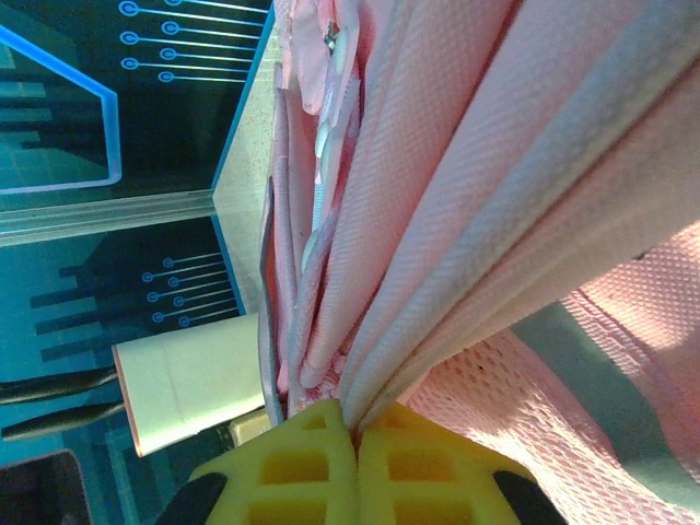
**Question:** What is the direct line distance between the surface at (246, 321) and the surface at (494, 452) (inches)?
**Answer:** About 21.0 in.

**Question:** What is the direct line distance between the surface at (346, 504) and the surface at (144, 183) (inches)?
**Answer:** About 29.9 in.

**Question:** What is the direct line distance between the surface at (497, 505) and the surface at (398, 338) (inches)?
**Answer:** About 1.1 in.

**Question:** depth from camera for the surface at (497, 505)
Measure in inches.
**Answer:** About 2.2 in.

